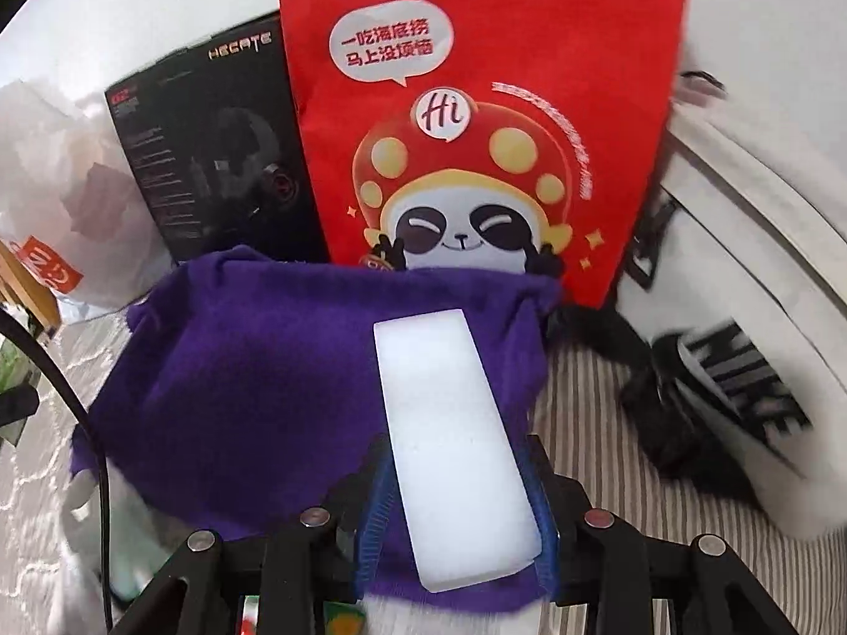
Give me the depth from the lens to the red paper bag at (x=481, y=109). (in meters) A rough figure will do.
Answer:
The z-distance from the camera to the red paper bag at (x=481, y=109) is 0.19 m.
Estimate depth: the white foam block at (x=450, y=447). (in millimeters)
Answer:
Seen from the camera, the white foam block at (x=450, y=447) lies at a depth of 87 mm.
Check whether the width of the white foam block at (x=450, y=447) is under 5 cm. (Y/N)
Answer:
Y
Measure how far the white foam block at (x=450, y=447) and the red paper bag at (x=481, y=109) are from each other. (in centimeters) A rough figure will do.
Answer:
The estimated distance from the red paper bag at (x=481, y=109) to the white foam block at (x=450, y=447) is 19 cm.
